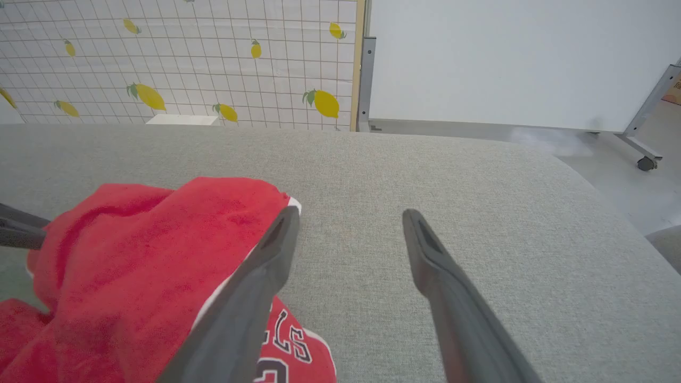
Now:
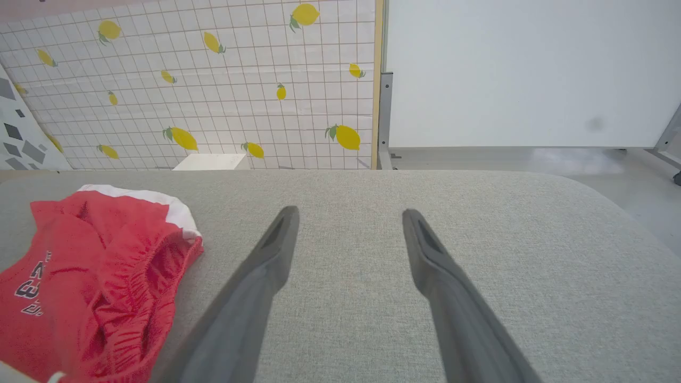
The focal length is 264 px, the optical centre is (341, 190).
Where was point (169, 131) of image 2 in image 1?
[134, 87]
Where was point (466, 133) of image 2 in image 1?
[446, 107]
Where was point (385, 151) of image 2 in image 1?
[365, 122]
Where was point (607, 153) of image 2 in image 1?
[580, 136]
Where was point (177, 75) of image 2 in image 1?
[142, 25]
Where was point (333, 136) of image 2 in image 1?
[311, 101]
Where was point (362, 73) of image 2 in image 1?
[342, 34]
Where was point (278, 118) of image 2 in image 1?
[253, 79]
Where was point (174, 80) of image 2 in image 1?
[138, 30]
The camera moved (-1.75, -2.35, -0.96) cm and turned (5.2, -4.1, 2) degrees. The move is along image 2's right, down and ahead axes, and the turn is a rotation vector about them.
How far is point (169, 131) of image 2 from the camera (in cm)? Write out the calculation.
In image 1: (134, 87)
Lens distortion: too large to triangulate
Depth ≈ 93.0 cm
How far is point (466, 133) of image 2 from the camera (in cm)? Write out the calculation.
In image 1: (446, 107)
Lens distortion: small
Without the rotation = (446, 107) rotated by (-5.2, 4.1, -2) degrees = (463, 127)
Parallax in y = 127 - 133 = -6 px, too small to triangulate
Depth ≈ 104.4 cm
